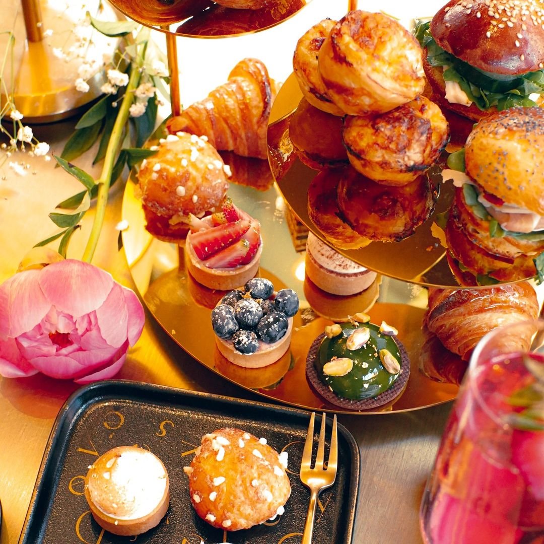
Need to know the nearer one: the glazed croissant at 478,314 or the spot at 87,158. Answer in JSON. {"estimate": "glazed croissant at 478,314"}
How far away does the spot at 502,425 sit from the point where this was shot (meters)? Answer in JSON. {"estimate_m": 0.373}
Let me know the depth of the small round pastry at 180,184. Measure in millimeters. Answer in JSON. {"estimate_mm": 638}
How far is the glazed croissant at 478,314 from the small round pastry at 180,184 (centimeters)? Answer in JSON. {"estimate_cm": 18.4}
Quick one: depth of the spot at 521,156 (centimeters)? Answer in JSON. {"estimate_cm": 49.0}
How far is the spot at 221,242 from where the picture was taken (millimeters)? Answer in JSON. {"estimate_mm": 612}
